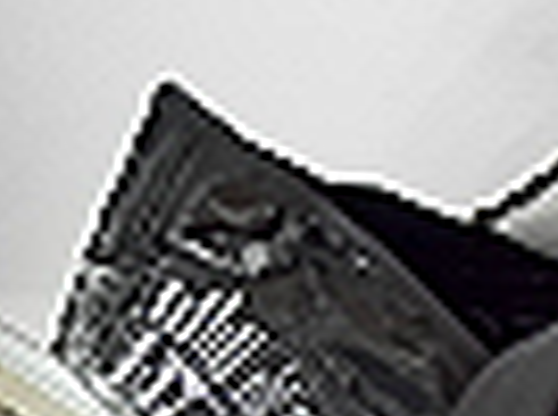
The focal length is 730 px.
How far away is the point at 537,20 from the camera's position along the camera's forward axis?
52.6 centimetres

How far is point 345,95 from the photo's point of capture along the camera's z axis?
0.666 metres

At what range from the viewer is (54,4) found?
755 millimetres

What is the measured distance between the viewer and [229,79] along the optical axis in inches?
28.17

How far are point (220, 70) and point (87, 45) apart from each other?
0.528 ft

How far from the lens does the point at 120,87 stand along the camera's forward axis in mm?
801

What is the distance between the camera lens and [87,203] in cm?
100.5

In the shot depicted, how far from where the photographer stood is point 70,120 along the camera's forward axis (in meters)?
0.883

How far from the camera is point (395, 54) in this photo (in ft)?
2.001

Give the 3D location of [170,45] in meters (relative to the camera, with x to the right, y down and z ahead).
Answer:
(-0.105, -0.160, 0.720)

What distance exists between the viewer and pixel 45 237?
1124mm

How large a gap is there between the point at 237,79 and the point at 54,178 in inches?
15.51

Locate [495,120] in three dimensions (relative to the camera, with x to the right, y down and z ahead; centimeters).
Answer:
(18.5, -7.4, 60.8)

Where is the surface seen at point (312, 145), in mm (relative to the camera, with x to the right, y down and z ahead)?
(34, -63, 731)
